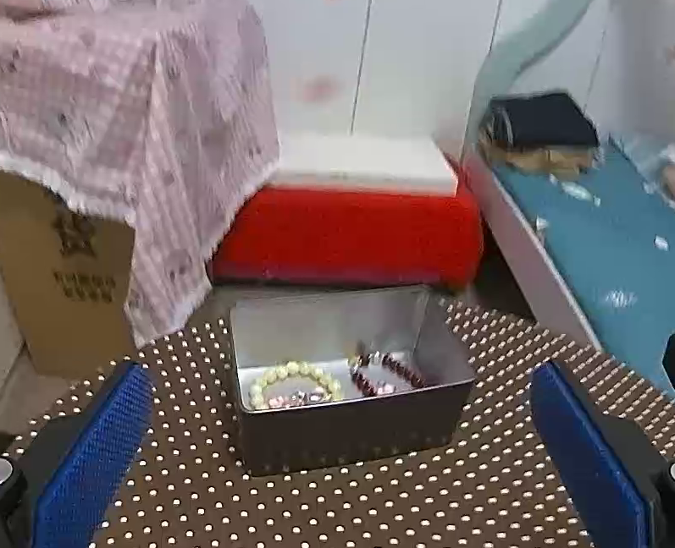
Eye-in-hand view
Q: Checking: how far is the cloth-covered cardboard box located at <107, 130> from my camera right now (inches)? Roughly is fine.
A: Maybe 30 in.
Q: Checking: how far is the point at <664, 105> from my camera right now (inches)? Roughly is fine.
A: Maybe 63 in.
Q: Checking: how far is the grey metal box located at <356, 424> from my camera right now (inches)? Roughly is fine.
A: Maybe 12 in.
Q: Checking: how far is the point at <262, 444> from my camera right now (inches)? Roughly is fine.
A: Maybe 12 in.
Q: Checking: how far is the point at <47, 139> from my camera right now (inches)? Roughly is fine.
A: Maybe 32 in.
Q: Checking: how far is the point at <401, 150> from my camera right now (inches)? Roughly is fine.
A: Maybe 61 in.
